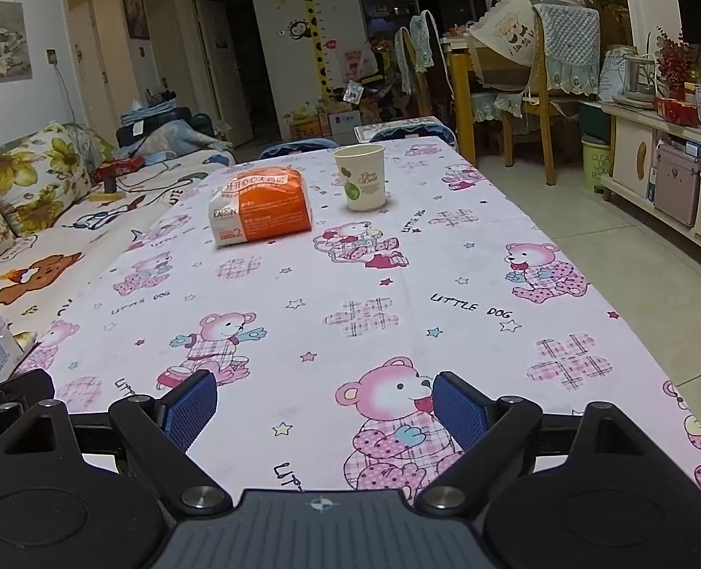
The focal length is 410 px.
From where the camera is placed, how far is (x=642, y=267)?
942 mm

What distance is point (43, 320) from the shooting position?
51.0 centimetres

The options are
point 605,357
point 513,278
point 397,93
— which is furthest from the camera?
point 397,93

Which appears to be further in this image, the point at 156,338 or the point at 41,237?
the point at 41,237

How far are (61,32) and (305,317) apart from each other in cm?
209.3

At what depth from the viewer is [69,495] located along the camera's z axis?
0.151 ft

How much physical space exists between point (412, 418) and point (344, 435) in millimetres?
32

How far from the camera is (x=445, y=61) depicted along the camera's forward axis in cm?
164.0

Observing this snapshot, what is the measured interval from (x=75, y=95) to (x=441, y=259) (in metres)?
2.022

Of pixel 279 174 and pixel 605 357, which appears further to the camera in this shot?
pixel 279 174

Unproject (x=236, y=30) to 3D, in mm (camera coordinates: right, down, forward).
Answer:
(-1164, -2674, 3638)

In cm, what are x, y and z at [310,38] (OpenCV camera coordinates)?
(-32.6, -214.5, 314.0)

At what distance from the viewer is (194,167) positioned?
4.398ft

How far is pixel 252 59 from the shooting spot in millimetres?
3795

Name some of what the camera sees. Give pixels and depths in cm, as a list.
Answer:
- pink bear-print cloth [377,315]: 25.8 cm

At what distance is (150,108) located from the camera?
1.531 meters

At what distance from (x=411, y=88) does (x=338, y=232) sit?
210.9 cm

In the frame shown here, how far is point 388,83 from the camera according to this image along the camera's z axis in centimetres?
331.3
